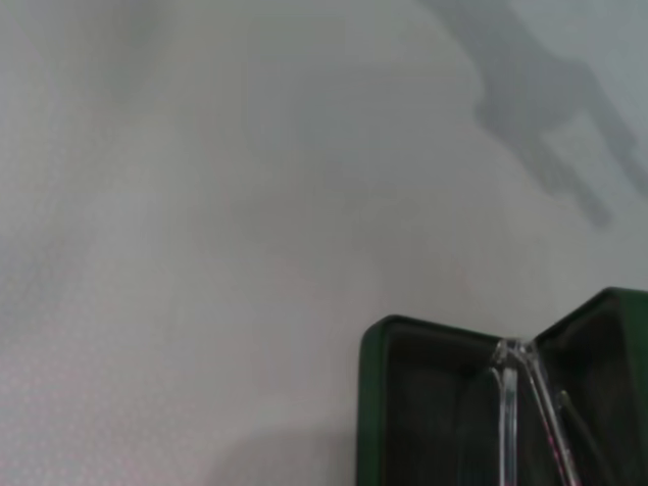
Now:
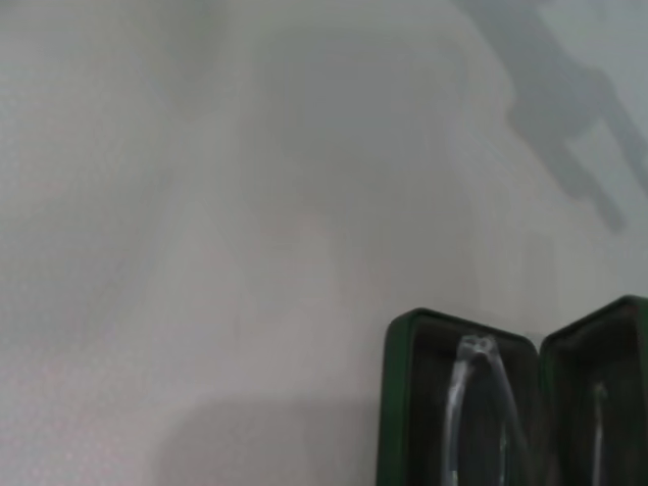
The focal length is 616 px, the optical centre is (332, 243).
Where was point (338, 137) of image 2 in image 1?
[283, 141]
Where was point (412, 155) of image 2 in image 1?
[367, 158]
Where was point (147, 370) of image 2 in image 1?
[59, 387]
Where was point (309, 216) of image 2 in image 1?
[249, 223]
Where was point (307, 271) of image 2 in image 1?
[246, 279]
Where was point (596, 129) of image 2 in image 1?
[577, 126]
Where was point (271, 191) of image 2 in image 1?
[207, 198]
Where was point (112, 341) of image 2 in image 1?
[21, 357]
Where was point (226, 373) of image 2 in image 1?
[149, 389]
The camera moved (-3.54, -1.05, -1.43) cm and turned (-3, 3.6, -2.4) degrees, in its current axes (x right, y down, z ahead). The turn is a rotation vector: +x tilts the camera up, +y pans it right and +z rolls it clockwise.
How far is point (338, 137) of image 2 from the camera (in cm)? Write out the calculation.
Match in image 1: (283, 141)
Lens distortion: small
Corrected for the turn = (283, 141) rotated by (3, -3.6, 2.4) degrees = (248, 104)
Disparity in x = 248 - 338 = -90 px
Pixels from centre = 248 - 332 = -84 px
Depth = (focal length * move right - pixels from centre * move ahead) / disparity = (616 * (-3.54) - (-84) * (-1.43)) / (-90) = (-2180.64 - 120.12) / (-90) = -2300.76 / (-90) = 25.6 cm
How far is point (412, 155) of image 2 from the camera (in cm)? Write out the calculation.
Match in image 1: (367, 158)
Lens distortion: small
Corrected for the turn = (367, 158) rotated by (3, -3.6, 2.4) degrees = (333, 126)
Disparity in x = 333 - 412 = -79 px
Pixels from centre = 333 - 332 = 1 px
Depth = (focal length * move right - pixels from centre * move ahead) / disparity = (616 * (-3.54) - 1 * (-1.43)) / (-79) = (-2180.64 - (-1.43)) / (-79) = -2179.21 / (-79) = 27.6 cm
